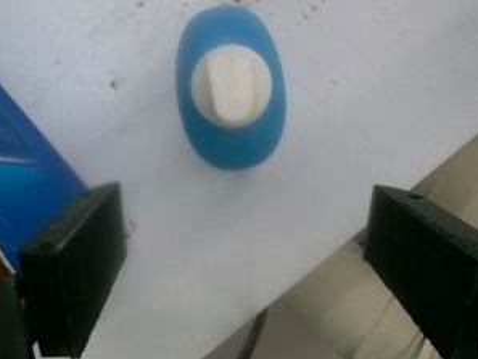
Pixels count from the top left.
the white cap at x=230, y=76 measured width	3cm.
